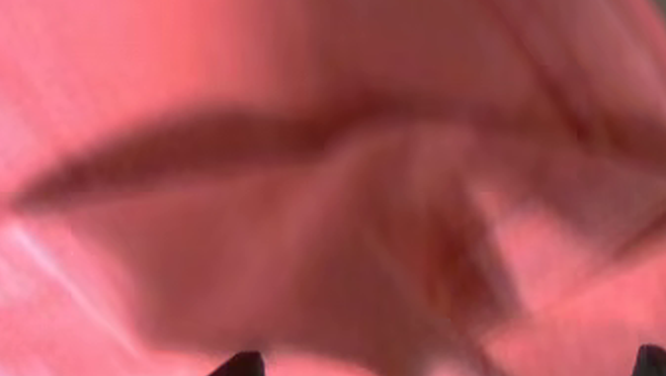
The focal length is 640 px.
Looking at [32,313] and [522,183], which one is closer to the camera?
[522,183]

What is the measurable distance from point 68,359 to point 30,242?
0.031 meters

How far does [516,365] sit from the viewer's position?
0.138 m

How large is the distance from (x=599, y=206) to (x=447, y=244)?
0.032 meters

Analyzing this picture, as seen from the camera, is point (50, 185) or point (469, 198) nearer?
point (469, 198)

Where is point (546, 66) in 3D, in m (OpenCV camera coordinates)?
(0.043, -0.025, 0.124)

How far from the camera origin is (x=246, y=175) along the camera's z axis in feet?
0.463

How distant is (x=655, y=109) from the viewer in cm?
12.2

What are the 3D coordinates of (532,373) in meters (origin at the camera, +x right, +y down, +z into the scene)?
(0.044, 0.041, 0.138)

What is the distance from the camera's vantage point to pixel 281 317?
0.442 ft

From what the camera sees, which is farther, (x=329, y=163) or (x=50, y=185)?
(x=50, y=185)

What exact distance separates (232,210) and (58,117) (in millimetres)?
44

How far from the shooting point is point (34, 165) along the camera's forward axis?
0.509 ft

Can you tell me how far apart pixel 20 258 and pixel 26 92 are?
0.038 m

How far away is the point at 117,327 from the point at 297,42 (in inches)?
2.96

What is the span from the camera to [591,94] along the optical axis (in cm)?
12.3

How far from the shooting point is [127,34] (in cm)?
14.2

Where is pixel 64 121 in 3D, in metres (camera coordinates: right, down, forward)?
(-0.057, -0.015, 0.151)

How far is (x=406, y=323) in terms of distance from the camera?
129mm

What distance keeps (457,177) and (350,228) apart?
0.024 meters

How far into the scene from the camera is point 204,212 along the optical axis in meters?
0.143
